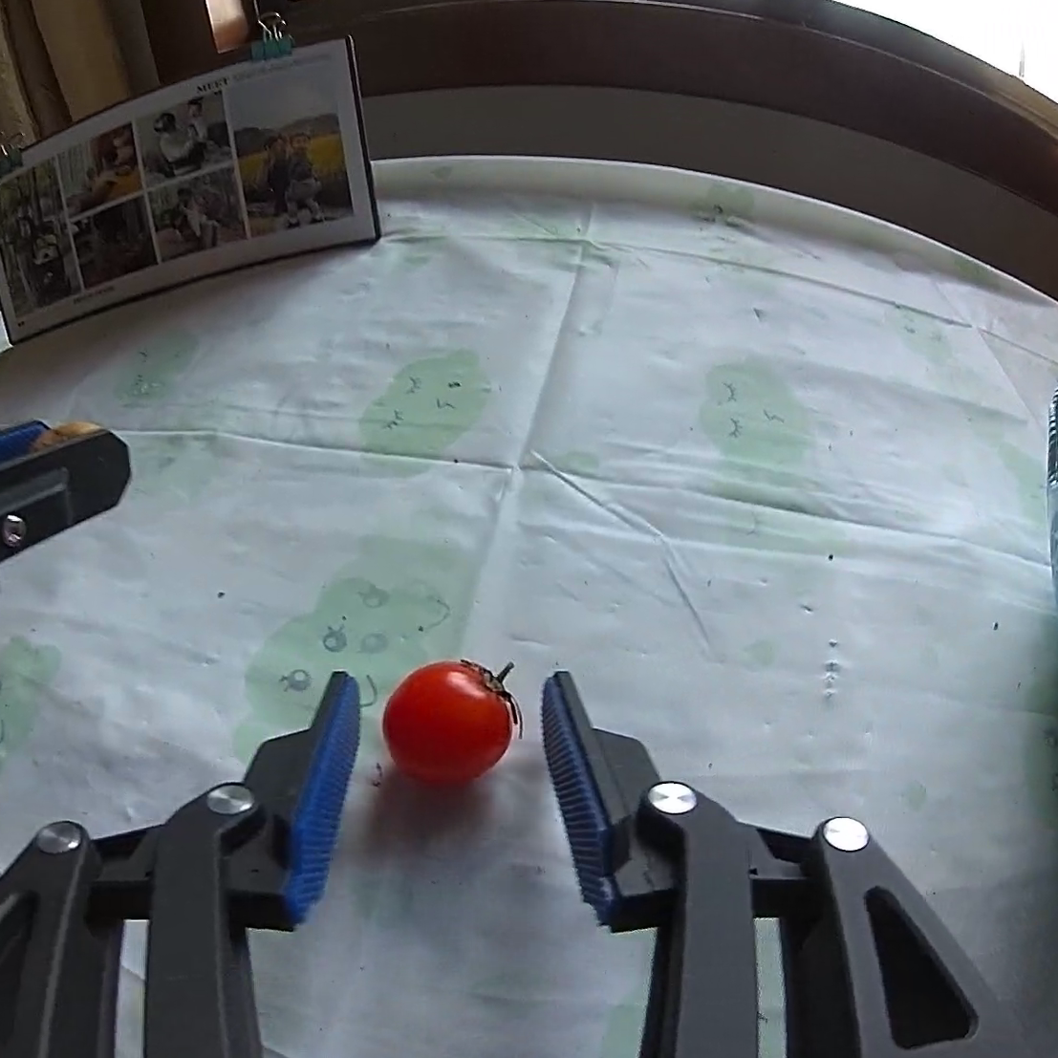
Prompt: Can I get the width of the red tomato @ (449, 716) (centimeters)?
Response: 2.8 cm

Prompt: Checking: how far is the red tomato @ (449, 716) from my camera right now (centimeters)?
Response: 11.5 cm

